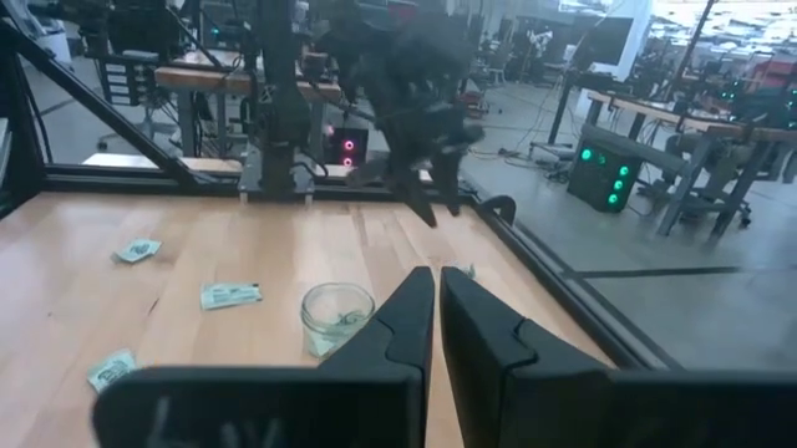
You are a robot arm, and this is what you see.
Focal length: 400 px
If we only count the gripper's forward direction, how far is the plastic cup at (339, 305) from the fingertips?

25.5 centimetres forward.

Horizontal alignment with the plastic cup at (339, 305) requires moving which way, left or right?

Left for the plastic cup at (339, 305).

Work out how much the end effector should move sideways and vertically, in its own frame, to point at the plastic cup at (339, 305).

The gripper should go 6.9 centimetres left and 16.5 centimetres down.

